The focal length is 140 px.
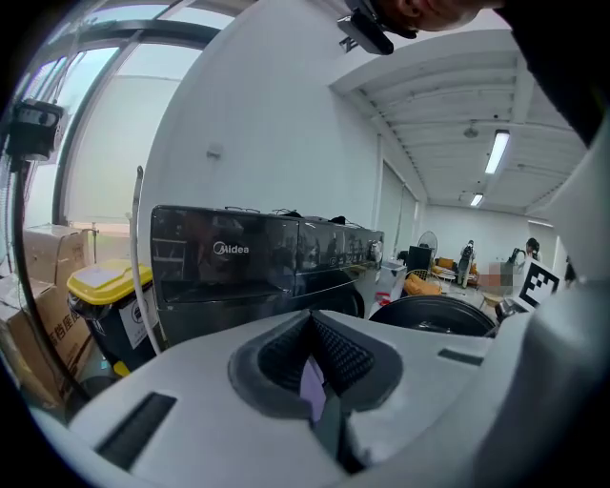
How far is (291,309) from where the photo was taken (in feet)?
0.770

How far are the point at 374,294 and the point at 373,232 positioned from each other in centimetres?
24.0

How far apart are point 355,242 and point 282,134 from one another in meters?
1.022

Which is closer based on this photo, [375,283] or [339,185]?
[375,283]

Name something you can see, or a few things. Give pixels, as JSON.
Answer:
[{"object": "yellow-lidded bin", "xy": [100, 281]}]

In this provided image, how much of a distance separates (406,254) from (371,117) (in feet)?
10.183

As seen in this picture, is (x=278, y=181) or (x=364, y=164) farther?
(x=364, y=164)

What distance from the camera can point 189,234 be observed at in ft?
0.460

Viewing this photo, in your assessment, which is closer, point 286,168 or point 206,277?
point 206,277

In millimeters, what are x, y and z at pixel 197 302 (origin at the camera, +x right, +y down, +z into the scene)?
(-140, 80, 149)

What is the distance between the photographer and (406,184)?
298.7 centimetres

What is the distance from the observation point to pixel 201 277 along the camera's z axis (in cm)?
15.2

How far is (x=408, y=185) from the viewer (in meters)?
3.050

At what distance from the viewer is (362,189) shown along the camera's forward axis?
1.646 meters

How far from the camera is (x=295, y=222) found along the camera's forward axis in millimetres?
221

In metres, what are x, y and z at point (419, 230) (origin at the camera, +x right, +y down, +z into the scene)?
(3.742, -0.340, 4.055)

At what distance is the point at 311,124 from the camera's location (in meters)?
1.036

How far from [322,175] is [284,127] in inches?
20.20
